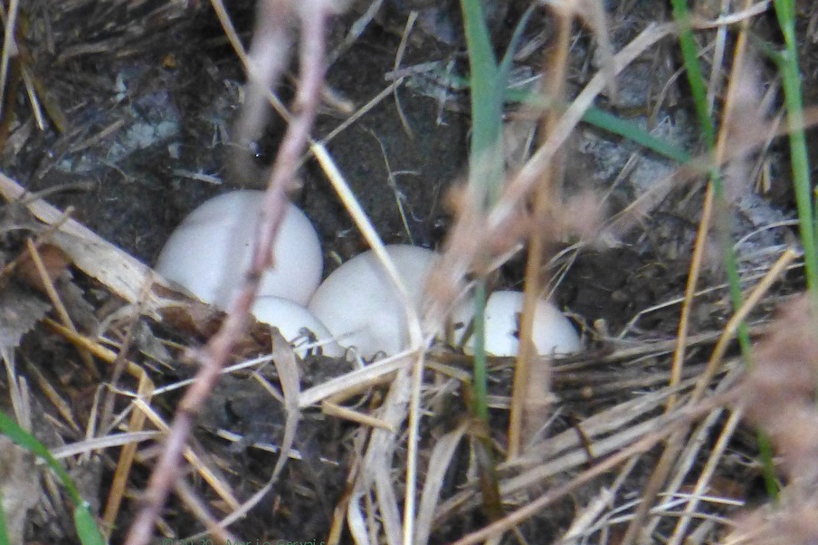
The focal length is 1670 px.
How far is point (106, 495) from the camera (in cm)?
36.6
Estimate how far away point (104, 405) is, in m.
0.375
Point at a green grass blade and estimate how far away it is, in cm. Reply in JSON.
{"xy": [480, 132], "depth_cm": 33.3}
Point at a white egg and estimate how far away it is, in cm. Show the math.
Pixel: (231, 252)
Edges: (163, 247), (322, 256)
Apparent size = sqrt((322 - 163)^2 + (256 - 247)^2) = 159 px
Actual size ≈ 4.0 cm
Depth = focal length * actual size / apparent size = 1670 * 4.0 / 159 = 42.0 cm
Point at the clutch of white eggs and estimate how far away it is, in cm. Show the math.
Pixel: (344, 289)
Edges: (165, 246), (578, 350)
Apparent size = sqrt((578 - 165)^2 + (350 - 246)^2) = 426 px
Actual size ≈ 10.6 cm
Depth = focal length * actual size / apparent size = 1670 * 10.6 / 426 = 41.6 cm
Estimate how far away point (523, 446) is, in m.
0.373
